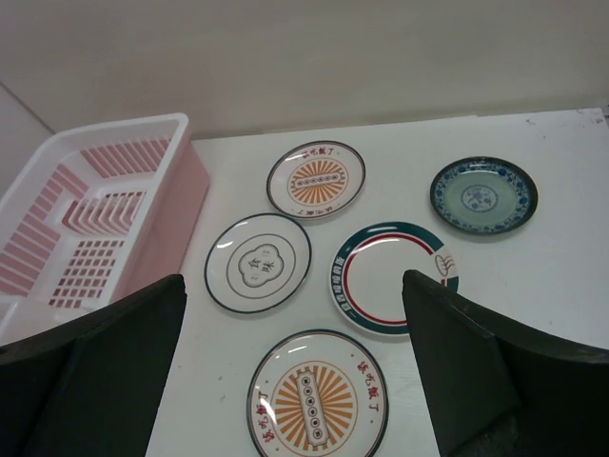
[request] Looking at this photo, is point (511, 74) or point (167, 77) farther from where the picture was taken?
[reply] point (167, 77)
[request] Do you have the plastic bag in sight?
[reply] no
